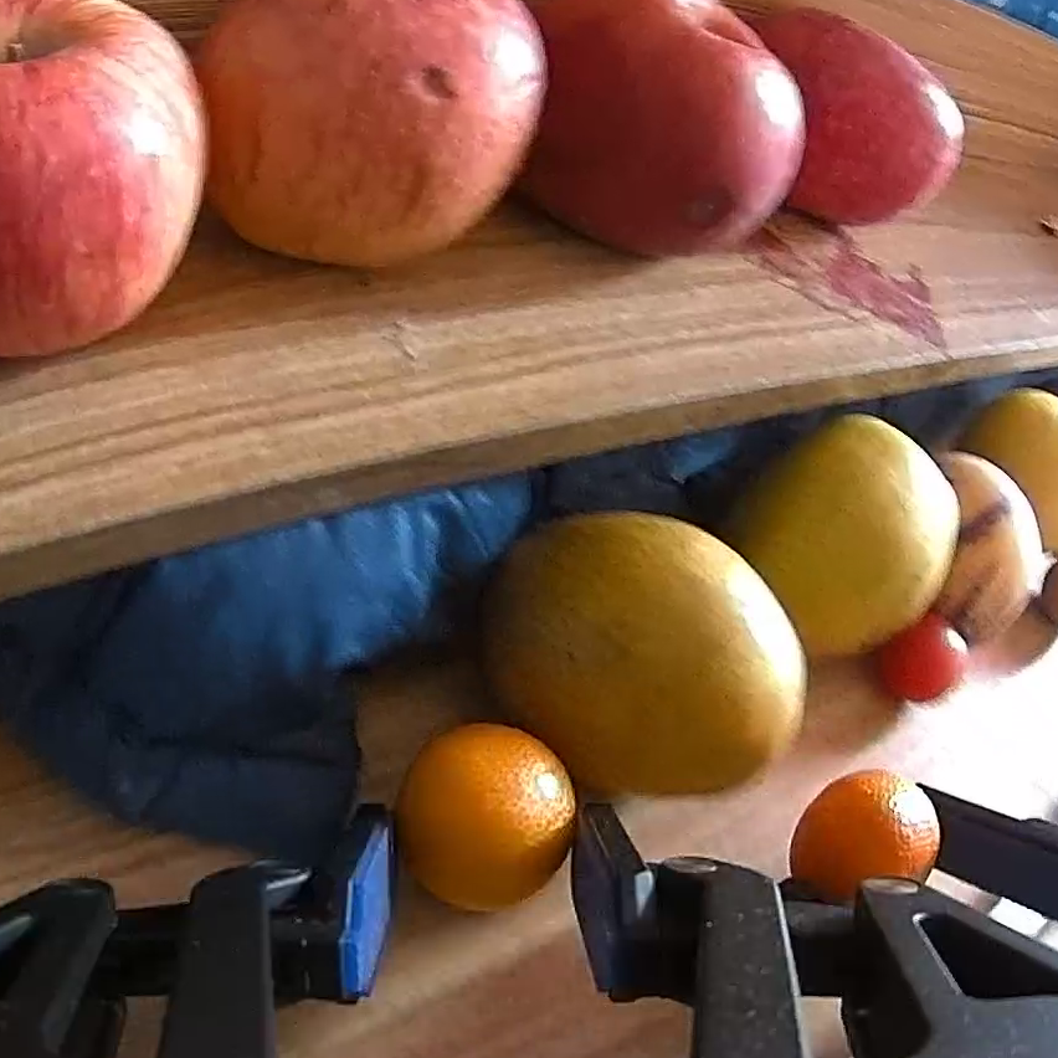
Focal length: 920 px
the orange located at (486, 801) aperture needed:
2.8 cm
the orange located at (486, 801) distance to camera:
14.0 cm
